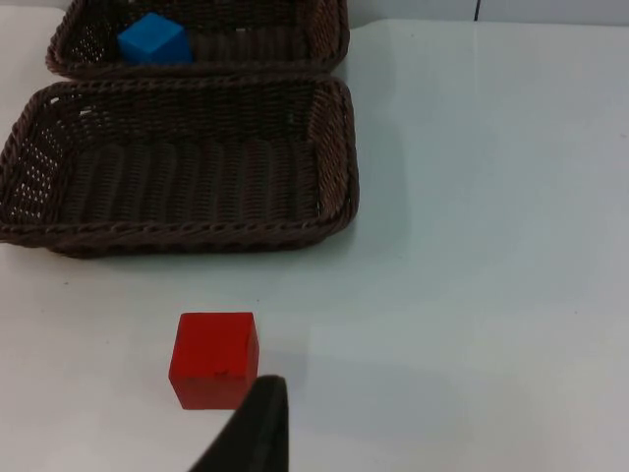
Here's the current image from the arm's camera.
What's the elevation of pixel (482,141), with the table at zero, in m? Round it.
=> 0.00 metres.
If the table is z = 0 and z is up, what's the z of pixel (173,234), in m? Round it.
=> 0.06 metres.
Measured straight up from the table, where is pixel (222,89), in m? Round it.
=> 0.06 metres.
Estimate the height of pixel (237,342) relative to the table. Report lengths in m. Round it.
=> 0.05 metres.
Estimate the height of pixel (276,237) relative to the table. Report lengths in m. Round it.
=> 0.05 metres.
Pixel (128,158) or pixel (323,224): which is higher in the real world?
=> Pixel (323,224).
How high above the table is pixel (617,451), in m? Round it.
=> 0.00 metres.
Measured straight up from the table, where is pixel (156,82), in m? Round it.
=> 0.06 metres.
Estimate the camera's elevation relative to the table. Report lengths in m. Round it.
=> 0.38 metres.
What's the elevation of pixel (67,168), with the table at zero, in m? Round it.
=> 0.02 metres.
